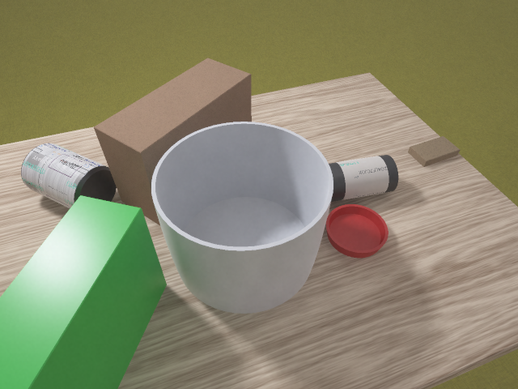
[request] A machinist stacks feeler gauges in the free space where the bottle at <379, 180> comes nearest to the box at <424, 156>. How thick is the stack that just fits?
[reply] 8 cm.
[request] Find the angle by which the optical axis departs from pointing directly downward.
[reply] 43°.
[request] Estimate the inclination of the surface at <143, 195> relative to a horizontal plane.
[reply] 90°.
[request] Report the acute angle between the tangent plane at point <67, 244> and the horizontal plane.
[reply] 0°.
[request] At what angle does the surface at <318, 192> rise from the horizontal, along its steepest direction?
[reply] 89°.
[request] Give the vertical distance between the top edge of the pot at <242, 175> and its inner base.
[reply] 13 cm.
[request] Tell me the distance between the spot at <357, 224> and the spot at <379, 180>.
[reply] 7 cm.
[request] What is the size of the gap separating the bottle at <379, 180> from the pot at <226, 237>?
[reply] 2 cm.
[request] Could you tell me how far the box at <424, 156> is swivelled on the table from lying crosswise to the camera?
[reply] 24°.
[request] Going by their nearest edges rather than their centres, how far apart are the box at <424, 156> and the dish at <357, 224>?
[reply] 15 cm.
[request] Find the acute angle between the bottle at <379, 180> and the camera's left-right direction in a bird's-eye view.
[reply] 13°.
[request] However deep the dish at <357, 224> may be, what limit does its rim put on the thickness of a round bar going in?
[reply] 8 cm.
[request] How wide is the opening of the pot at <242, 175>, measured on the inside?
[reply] 19 cm.
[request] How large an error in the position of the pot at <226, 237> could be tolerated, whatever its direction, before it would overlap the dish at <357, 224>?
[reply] 2 cm.
